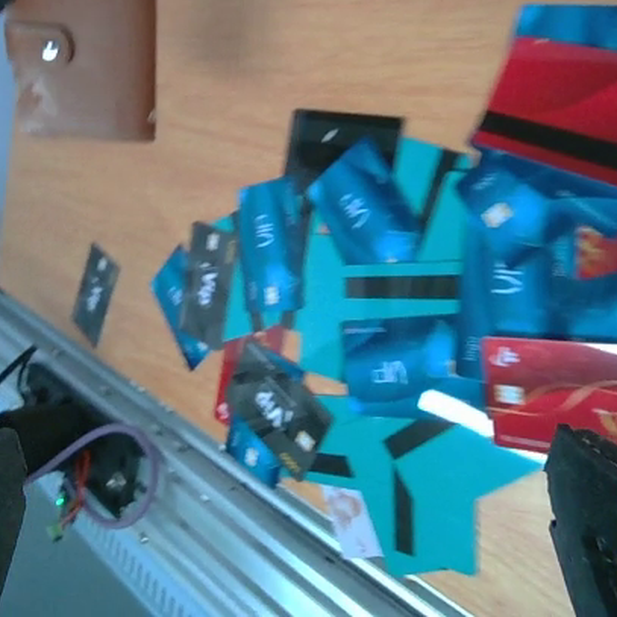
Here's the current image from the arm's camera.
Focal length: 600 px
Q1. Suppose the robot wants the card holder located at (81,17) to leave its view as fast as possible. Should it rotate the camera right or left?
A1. right

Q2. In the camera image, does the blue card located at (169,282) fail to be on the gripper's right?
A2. yes

